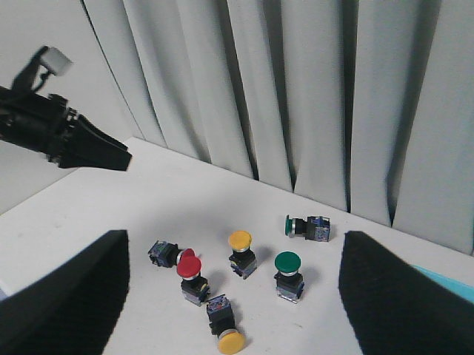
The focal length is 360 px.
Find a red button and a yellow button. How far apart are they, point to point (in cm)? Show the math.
Red button: at (188, 268), depth ≈ 55.2 cm
Yellow button: at (241, 238), depth ≈ 57.8 cm
Gap in the image plane ≈ 8.9 cm
Depth gap = 57.8 - 55.2 = 2.6 cm
Total distance = sqrt(gap in the image plane^2 + depth gap^2) = sqrt(8.9^2 + 2.6^2) = 9.3 cm
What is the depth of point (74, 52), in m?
0.854
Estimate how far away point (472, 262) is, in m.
0.572
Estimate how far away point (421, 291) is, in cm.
7.9
